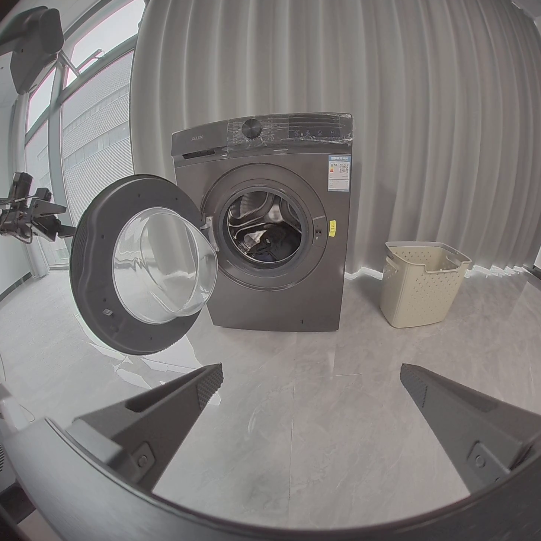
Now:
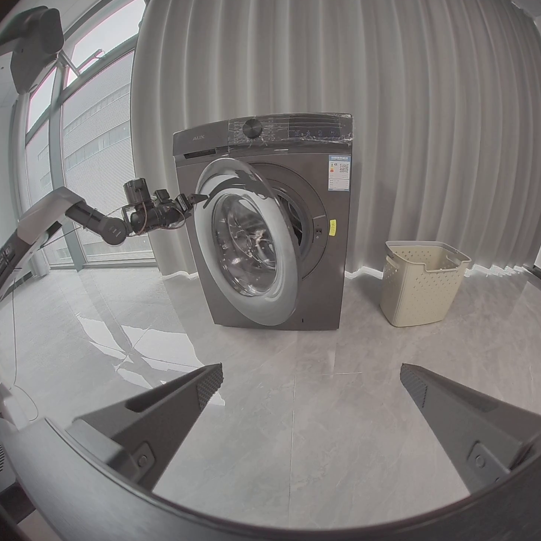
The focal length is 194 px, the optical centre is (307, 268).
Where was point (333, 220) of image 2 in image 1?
[333, 221]
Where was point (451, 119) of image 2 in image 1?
[452, 119]
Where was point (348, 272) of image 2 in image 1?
[347, 273]
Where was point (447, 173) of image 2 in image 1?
[447, 173]
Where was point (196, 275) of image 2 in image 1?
[195, 274]
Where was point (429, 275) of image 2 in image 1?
[429, 275]
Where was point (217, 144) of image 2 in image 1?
[216, 145]
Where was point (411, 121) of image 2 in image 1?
[411, 121]
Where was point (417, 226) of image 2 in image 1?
[417, 226]
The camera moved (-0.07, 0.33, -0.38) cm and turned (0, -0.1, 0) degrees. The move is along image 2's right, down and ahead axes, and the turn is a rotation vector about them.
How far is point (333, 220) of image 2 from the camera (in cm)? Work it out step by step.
Same point in image 1: (333, 221)
Lens distortion: small
Without the rotation = (333, 221) rotated by (0, 0.1, 0) degrees = (333, 221)
Shift in y = 221 - 220 = 1 px, too small to triangulate
Estimated depth ≈ 61.8 cm
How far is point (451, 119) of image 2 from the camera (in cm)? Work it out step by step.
Same point in image 1: (452, 119)
Lens distortion: too large to triangulate
Estimated depth ≈ 82.0 cm
